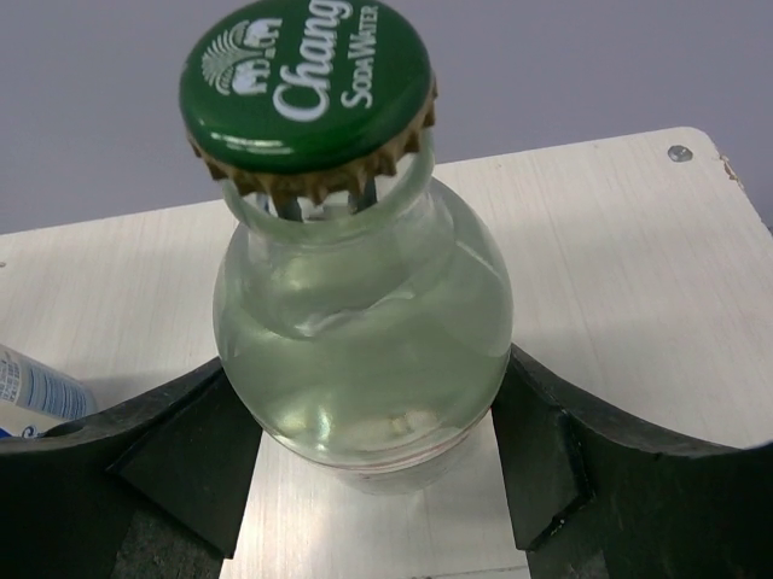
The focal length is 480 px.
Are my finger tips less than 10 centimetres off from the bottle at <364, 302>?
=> yes
